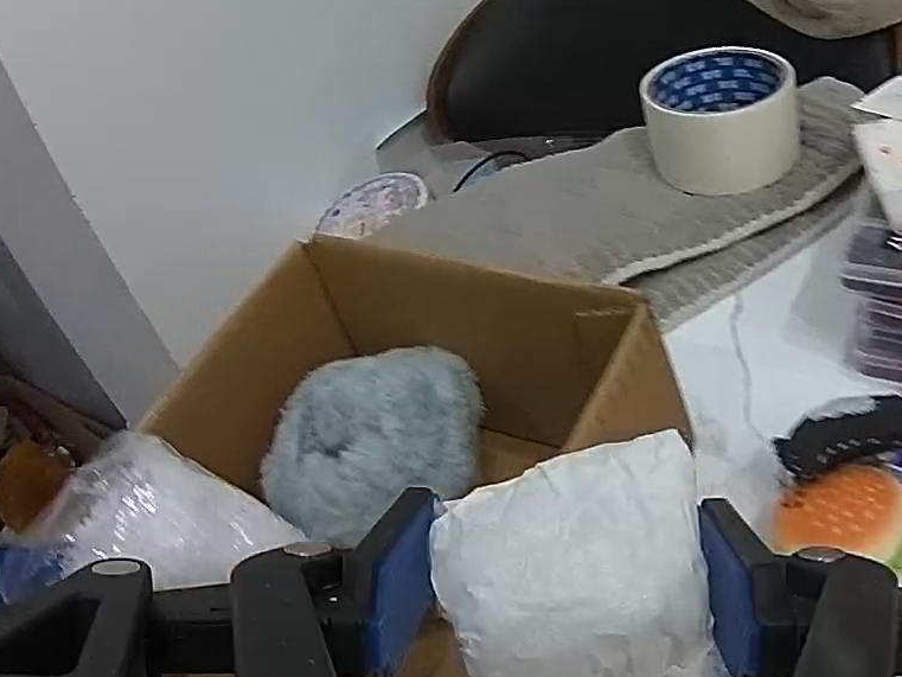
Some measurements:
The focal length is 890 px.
**Question:** If you stood behind the lens, would the tape roll be on your right compared to the white soft packet @ column 579, row 586?
**Answer:** yes

**Question:** Pulled directly away from the camera, would the white soft packet @ column 579, row 586 lead the way ahead of the tape roll?
**Answer:** no

**Question:** If the tape roll drifted to the left in the image and the white soft packet @ column 579, row 586 didn't move, would the two get closer horizontally?
**Answer:** yes

**Question:** If the camera faces along -z, as in OpenGL, which would have the smaller z coordinate, the tape roll or the white soft packet @ column 579, row 586?
**Answer:** the tape roll

